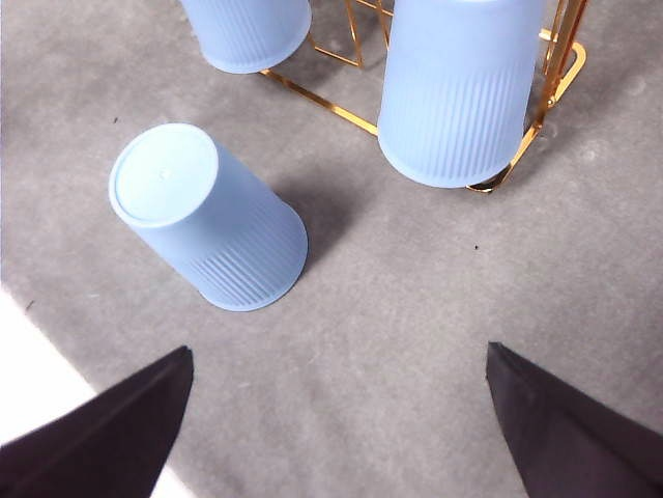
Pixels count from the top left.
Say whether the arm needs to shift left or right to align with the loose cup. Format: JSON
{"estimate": "left"}
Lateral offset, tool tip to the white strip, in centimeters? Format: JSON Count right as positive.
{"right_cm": -20.8}
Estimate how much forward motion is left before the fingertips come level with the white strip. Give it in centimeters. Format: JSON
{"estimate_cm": 15.6}
